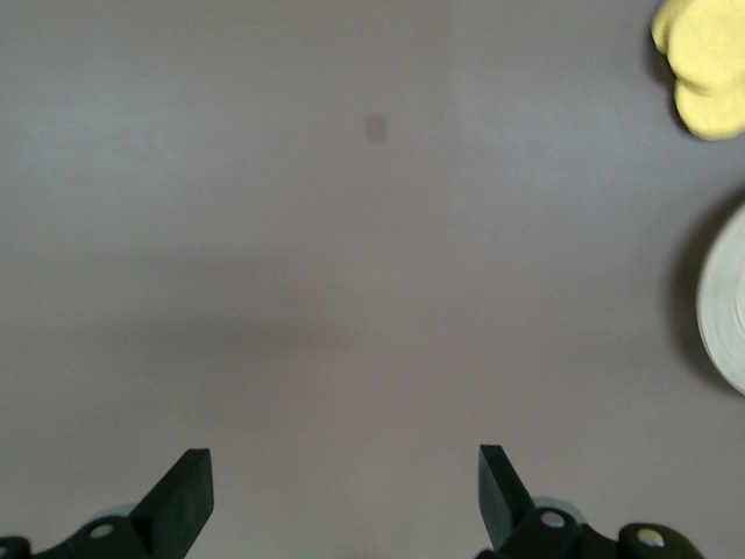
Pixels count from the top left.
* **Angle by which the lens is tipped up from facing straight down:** 12 deg
